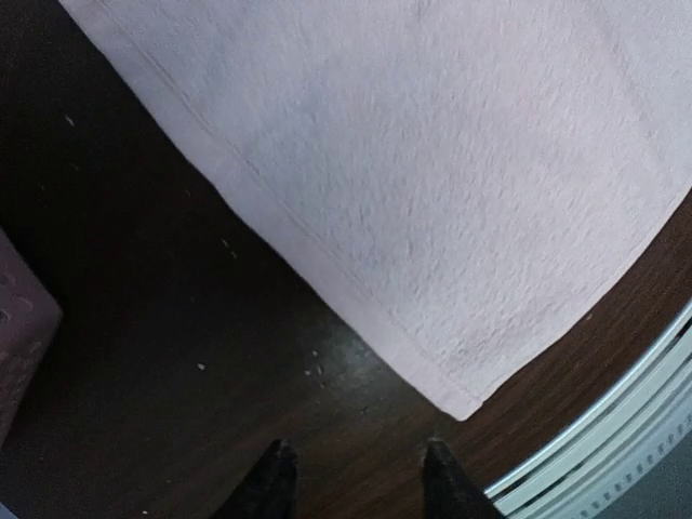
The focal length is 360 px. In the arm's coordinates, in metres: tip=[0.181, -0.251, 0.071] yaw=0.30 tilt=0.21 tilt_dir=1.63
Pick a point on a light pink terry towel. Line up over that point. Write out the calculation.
Light pink terry towel: pixel (462, 164)
Where the gripper would land: (351, 364)
Gap right in the image ≈ 0.042 m
Gap up in the image ≈ 0.083 m
Image right, in the arm's axes = (cos(yaw), sin(yaw)) = (cos(0.30), sin(0.30)) = (0.955, 0.296)
Image up, in the arm's axes = (-sin(yaw), cos(yaw)) = (-0.296, 0.955)
Move = gap right × image right + gap up × image up = 0.042 × (0.955, 0.296) + 0.083 × (-0.296, 0.955) = (0.016, 0.092) m
Goal = tip + move = (0.181, -0.251) + (0.016, 0.092) = (0.197, -0.159) m
Distance to move = √(0.016² + 0.092²) = 0.093 m
Lined up to begin with (within 0.02 m)? 0.093 ≥ 0.02, so no
